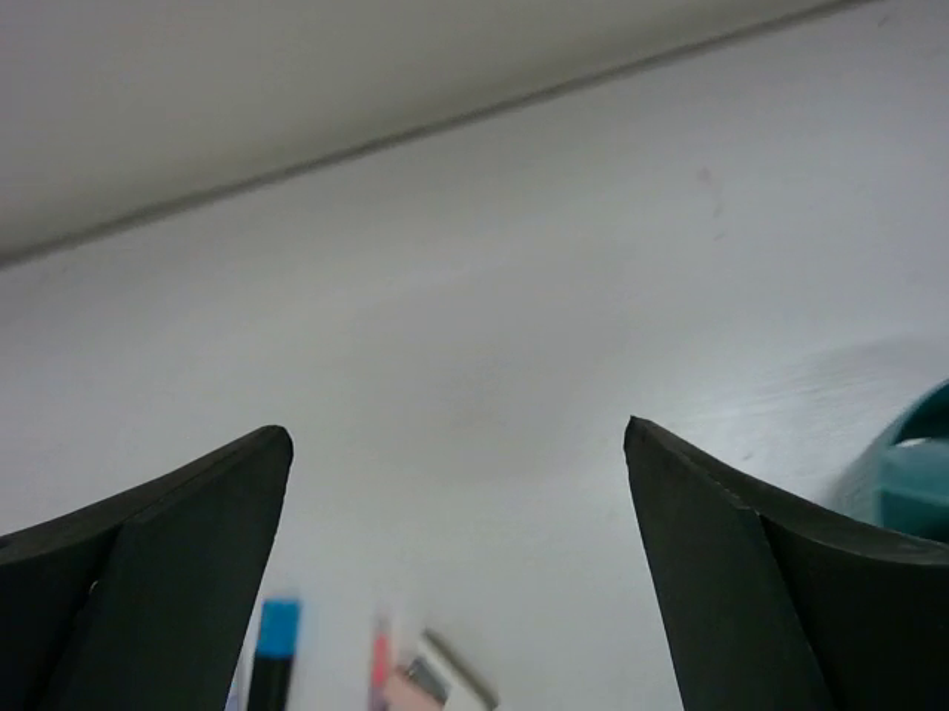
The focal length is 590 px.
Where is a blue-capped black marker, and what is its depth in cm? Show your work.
Location: (275, 651)
Edge pixels: (256, 652), (293, 658)
Size in the image = √((293 - 256)² + (658 - 652)²) = 37 px
Actual size ≈ 2.5 cm
Distance from the camera = focal length × actual size / size in the image = 590 × 2.5 / 37 = 39.9 cm
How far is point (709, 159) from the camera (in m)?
0.42
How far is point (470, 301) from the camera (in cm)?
43.5
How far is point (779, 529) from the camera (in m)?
0.08
